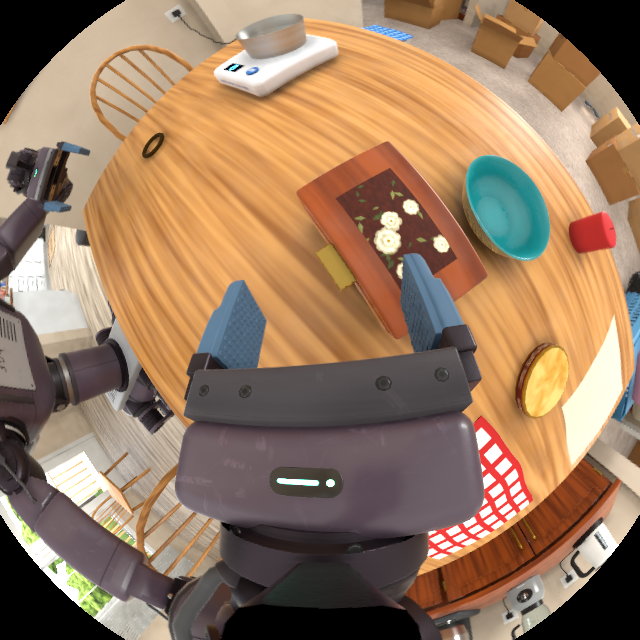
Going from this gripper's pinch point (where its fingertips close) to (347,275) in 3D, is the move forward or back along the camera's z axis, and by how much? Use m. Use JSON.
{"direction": "forward", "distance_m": 0.052}

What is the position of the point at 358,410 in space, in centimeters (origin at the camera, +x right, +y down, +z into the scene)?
(1.0, 2.5, 5.7)

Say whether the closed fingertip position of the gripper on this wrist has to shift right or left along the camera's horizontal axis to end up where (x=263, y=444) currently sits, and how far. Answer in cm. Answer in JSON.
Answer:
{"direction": "left", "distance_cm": 1.9}

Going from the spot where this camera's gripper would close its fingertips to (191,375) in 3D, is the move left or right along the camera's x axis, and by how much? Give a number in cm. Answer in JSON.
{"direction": "left", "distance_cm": 5.9}

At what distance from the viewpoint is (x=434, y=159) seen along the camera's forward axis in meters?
0.231

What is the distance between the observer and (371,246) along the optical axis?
6.82 inches

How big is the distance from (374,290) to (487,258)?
0.641ft

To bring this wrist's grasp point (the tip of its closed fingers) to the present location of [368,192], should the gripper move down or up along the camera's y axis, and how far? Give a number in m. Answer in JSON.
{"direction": "up", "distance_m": 0.092}

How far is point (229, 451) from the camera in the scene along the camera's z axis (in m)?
0.054

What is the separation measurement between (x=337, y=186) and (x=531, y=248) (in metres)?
0.256

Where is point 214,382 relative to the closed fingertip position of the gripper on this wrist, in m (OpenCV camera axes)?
(-0.041, 0.039, -0.058)

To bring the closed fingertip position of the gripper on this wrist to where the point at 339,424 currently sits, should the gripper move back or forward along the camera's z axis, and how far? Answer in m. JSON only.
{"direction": "back", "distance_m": 0.073}

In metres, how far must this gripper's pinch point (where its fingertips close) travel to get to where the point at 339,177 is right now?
0.117

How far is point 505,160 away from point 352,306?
0.953 ft

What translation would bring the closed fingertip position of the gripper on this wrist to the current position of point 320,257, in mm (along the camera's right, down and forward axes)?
(-3, -35, 54)

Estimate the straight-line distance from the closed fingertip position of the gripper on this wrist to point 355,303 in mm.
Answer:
142

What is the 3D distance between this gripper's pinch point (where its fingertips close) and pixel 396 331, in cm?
7.9

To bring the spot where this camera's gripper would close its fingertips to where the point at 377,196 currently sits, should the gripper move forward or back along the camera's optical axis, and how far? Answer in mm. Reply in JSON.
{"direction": "forward", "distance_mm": 38}

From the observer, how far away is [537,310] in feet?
0.734

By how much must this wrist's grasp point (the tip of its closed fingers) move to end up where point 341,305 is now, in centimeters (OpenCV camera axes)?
(2.2, 0.0, 13.9)
